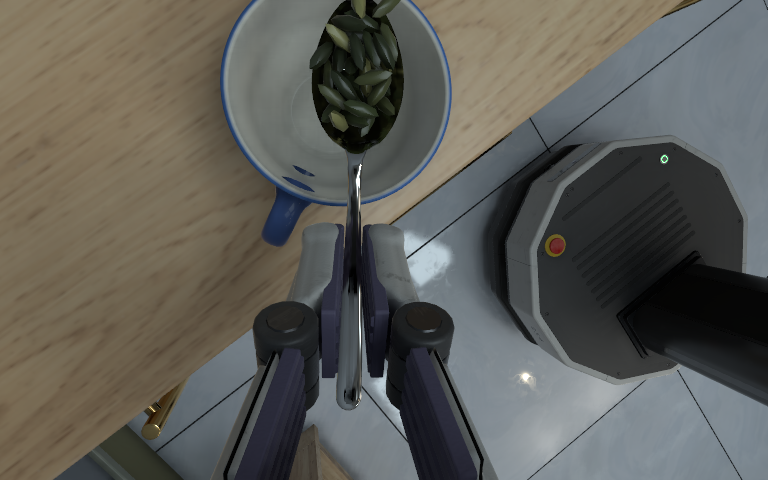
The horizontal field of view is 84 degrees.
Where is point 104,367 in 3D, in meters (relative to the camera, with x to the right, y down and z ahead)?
(-0.142, 0.065, 0.219)

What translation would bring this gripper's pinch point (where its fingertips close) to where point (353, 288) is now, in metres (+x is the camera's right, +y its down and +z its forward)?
(-0.001, 0.004, 0.011)

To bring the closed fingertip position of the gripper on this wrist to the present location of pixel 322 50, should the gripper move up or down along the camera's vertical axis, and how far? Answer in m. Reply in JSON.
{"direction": "up", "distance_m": 0.068}

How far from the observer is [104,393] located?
0.220 m

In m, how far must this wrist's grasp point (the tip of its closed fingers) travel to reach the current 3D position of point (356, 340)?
0.031

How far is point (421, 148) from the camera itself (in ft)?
0.598

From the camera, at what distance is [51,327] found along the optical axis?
211mm

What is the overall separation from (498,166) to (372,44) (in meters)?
1.044

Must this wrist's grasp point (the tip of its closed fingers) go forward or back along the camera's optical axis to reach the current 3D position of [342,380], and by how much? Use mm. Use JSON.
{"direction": "forward", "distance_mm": 23}

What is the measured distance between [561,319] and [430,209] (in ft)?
1.316

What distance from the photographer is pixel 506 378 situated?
3.971 feet

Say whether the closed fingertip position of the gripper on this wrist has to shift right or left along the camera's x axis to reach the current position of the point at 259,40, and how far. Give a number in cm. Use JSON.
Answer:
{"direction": "left", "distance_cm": 4.1}

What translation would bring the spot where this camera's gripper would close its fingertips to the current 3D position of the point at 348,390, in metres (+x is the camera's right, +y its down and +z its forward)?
(-0.003, 0.043, 0.023)

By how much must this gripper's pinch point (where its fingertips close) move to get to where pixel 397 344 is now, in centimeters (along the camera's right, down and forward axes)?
(1.3, 1.2, -3.5)

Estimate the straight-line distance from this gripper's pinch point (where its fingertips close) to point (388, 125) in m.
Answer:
0.050

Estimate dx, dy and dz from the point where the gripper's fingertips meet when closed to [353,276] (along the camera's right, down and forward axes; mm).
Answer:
(-1, 0, 10)

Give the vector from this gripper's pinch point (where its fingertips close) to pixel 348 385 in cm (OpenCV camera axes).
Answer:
(-0.3, 4.1, 2.3)

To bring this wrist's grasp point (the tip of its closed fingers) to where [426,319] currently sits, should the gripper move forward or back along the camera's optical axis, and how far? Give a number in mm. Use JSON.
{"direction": "back", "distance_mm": 34}

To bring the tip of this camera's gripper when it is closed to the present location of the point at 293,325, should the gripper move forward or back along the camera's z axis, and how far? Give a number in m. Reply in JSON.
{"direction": "back", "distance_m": 0.039}

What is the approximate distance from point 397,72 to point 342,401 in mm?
117
